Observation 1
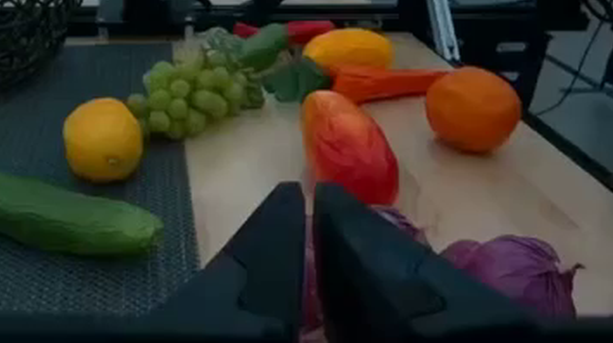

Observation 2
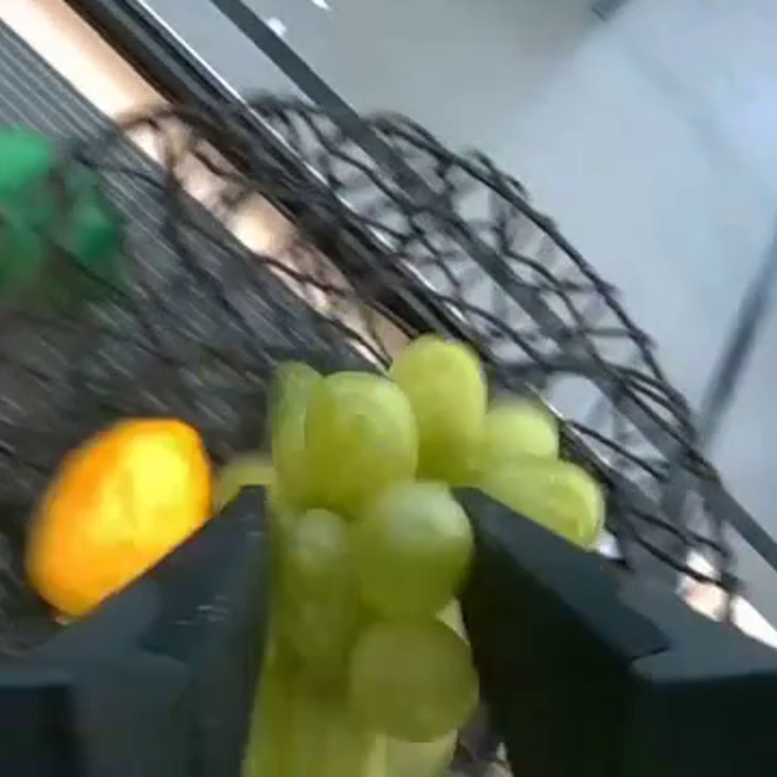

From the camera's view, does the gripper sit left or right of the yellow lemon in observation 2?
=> right
